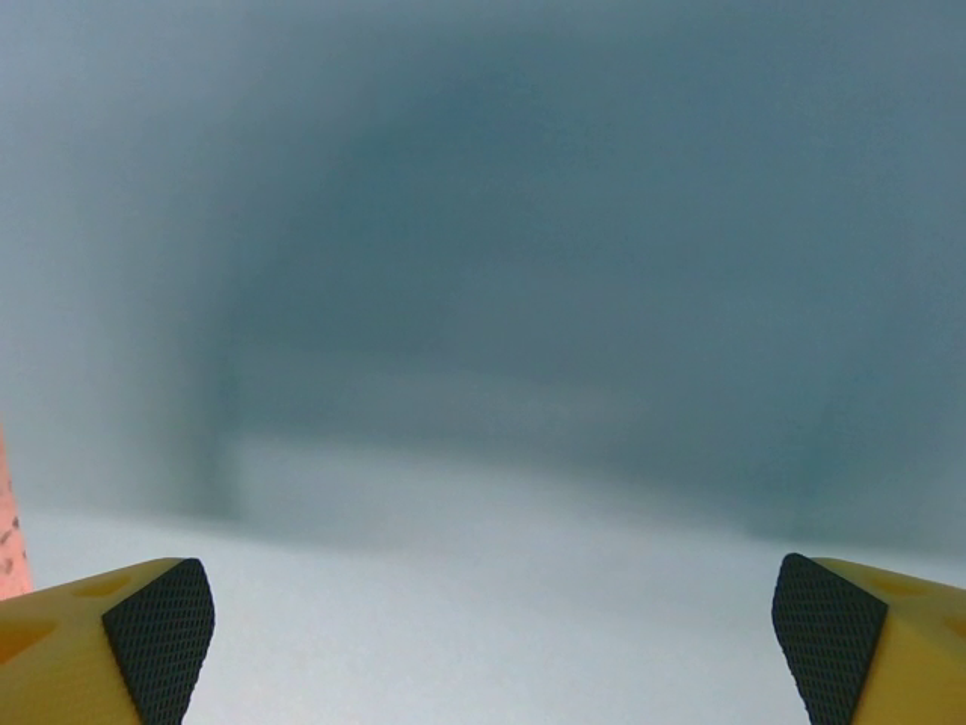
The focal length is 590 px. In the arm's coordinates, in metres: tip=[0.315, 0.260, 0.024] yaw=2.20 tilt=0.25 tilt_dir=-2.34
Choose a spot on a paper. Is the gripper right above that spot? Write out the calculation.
Paper: at (483, 574)
Going straight down, the gripper lands at: (496, 541)
Error right in the image ≈ -0.003 m
Error up in the image ≈ -0.008 m
Image right, in the arm's axes = (cos(yaw), sin(yaw)) = (cos(2.20), sin(2.20)) = (-0.589, 0.808)
Image up, in the arm's axes = (-sin(yaw), cos(yaw)) = (-0.808, -0.589)
Move = error right × image right + error up × image up = -0.003 × (-0.589, 0.808) + (-0.008) × (-0.808, -0.589) = (0.008, 0.002) m
Target = tip + move = (0.315, 0.260) + (0.008, 0.002) = (0.323, 0.262) m
Distance to move = √(0.008² + 0.002²) = 0.008 m
Lined up (within 0.02 m)? 0.008 < 0.02, so yes
